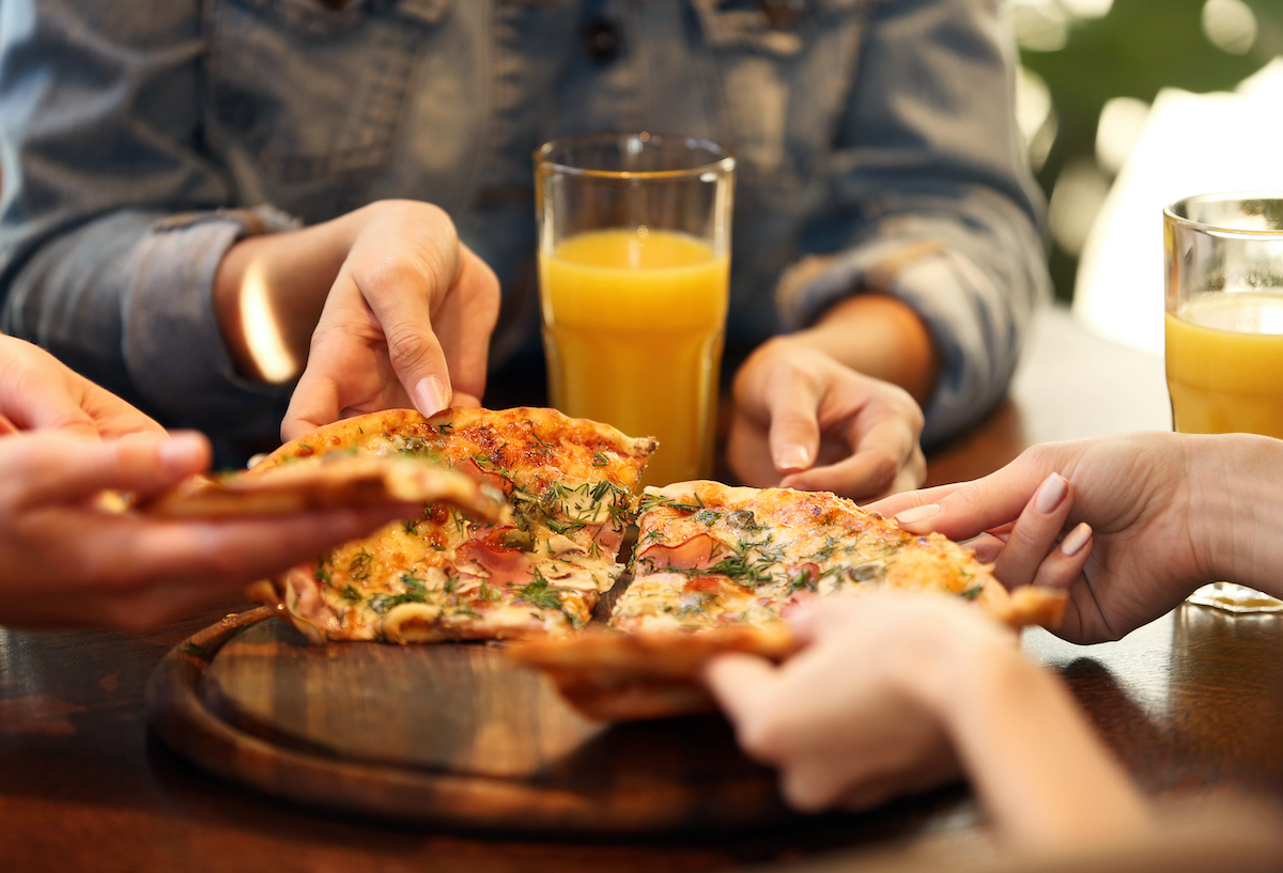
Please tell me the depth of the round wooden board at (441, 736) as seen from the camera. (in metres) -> Around 0.524 m.
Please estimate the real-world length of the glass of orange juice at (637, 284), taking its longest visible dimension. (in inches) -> Roughly 6.5 in at its longest.
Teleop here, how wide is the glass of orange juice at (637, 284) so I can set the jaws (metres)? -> That'd be about 0.088 m.
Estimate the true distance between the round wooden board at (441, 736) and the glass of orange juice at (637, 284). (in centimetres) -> About 31.7 cm, straight-line.
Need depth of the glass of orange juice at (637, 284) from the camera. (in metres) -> It's about 0.791 m away.
